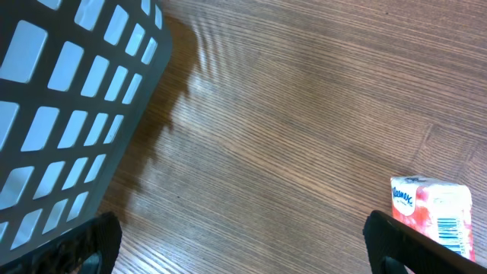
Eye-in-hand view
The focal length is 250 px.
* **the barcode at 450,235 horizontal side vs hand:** right
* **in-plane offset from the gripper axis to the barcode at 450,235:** right by 13.5 centimetres; down by 5.5 centimetres
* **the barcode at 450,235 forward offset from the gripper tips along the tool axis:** 4.4 centimetres
